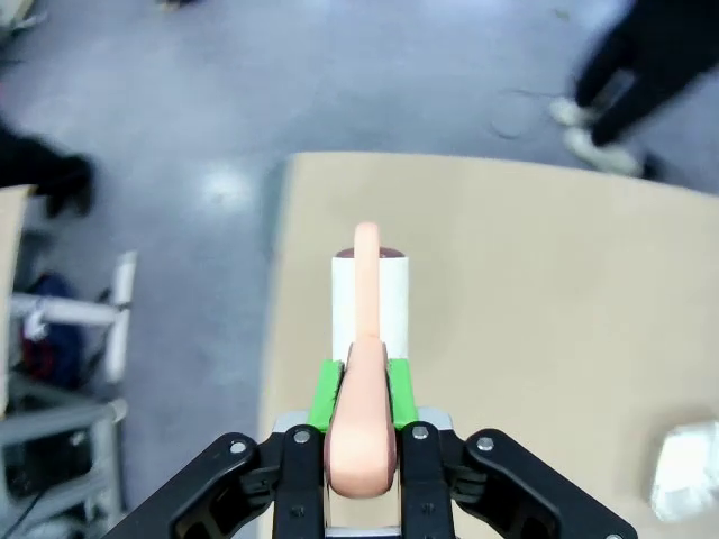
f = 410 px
Q1. If I drew a straight line from the roller seen at x=370, y=292 to the spot at pixel x=218, y=409, how long would it be? I need it in feet.
A1. 4.7 ft

Q2. between the spot at pixel x=27, y=402 and the roller seen at x=370, y=292 which is further from camera
A2. the spot at pixel x=27, y=402

Q3. Any idea how far the spot at pixel x=49, y=366 is from the spot at pixel x=384, y=103? I need it in feet.
A3. 5.8 ft

Q4. Using depth, how far is the spot at pixel x=27, y=402 from the spot at pixel x=298, y=484? I need it in feet.
A4. 6.2 ft

Q5. At what distance from the camera does the spot at pixel x=298, y=484 appear? I need it in feet.
A5. 0.3 ft

Q6. The spot at pixel x=292, y=288 vs the spot at pixel x=384, y=103: is the first one farther from the camera?
A6. no

Q7. If I'm looking through this camera, how far away is the spot at pixel x=475, y=134? I need it in feet.
A7. 4.7 ft

